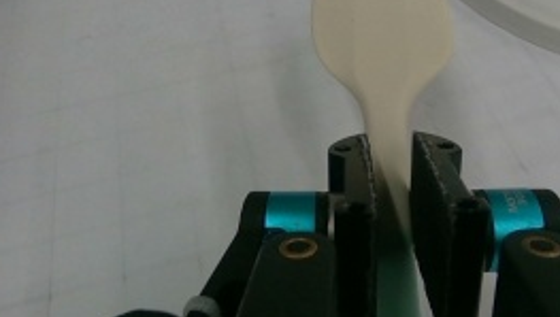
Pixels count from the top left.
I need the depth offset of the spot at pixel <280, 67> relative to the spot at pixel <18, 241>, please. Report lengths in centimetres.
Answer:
2.9
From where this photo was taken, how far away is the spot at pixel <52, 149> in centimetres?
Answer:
18.7
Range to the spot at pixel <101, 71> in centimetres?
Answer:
20.7
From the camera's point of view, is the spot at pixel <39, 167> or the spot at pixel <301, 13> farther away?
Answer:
spot at pixel <301, 13>
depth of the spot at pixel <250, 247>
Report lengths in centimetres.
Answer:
7.5
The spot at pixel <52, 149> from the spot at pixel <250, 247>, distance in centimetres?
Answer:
13.9
